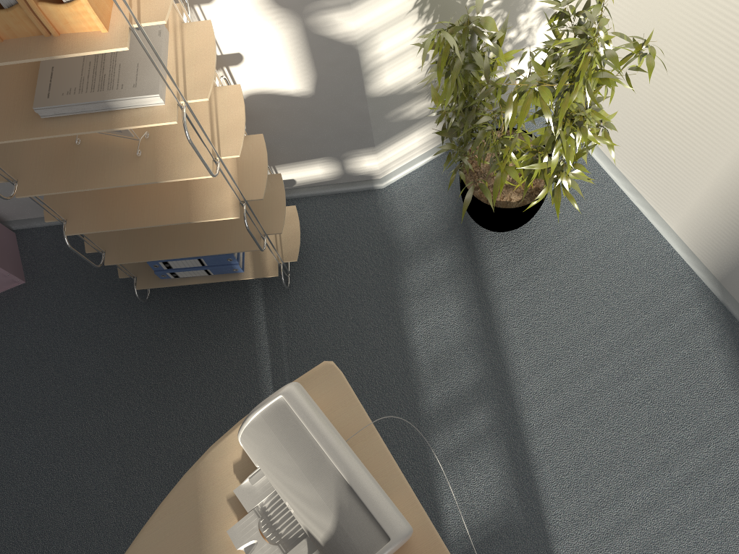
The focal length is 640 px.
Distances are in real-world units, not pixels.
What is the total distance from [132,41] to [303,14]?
1.56 feet

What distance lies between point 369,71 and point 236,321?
1079 mm

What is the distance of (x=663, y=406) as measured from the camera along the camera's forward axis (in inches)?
87.4

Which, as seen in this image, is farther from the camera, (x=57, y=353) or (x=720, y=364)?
(x=57, y=353)

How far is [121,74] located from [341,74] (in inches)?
28.6

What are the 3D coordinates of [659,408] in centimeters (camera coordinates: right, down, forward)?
(100, 45, 222)

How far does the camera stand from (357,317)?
2.45 meters

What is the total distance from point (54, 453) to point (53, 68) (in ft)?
4.91

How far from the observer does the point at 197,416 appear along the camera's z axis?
2377 millimetres

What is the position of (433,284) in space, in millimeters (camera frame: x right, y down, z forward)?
(245, 29, 2465)

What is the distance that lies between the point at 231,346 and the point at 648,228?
166 cm

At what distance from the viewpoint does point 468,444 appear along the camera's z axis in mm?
2243

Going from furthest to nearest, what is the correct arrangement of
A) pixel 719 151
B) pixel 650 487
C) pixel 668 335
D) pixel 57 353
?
pixel 57 353 → pixel 668 335 → pixel 650 487 → pixel 719 151

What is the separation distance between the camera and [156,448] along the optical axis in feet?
7.71

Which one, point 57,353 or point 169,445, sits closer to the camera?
point 169,445

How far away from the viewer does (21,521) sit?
90.8 inches

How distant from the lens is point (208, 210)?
195 centimetres

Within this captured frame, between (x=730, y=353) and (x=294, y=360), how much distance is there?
5.12 ft

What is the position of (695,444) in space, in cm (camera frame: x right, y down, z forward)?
(110, 57, 217)

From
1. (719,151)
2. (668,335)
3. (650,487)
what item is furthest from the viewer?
(668,335)

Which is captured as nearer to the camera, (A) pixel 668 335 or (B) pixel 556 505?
(B) pixel 556 505

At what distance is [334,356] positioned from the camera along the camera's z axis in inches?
94.6

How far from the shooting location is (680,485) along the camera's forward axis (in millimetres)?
2126
